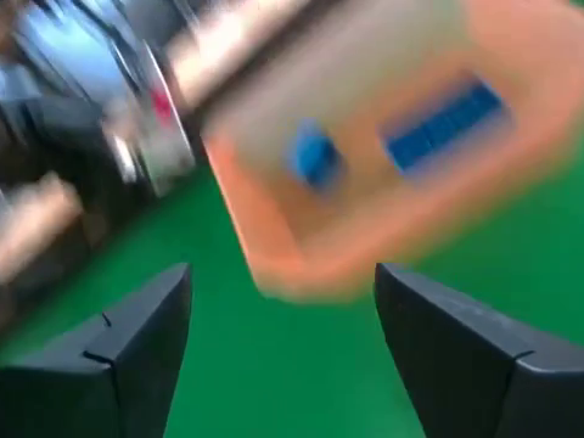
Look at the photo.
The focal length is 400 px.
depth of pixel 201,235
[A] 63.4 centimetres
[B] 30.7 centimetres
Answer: [B]
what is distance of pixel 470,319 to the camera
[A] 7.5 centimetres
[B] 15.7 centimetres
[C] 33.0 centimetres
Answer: [A]
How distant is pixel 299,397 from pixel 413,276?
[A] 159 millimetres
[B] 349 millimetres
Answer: [A]
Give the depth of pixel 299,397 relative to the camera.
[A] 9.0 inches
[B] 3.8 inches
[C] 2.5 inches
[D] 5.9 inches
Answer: [A]
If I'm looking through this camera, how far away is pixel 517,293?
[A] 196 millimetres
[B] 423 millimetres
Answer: [A]
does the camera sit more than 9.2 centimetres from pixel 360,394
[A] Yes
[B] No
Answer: [A]
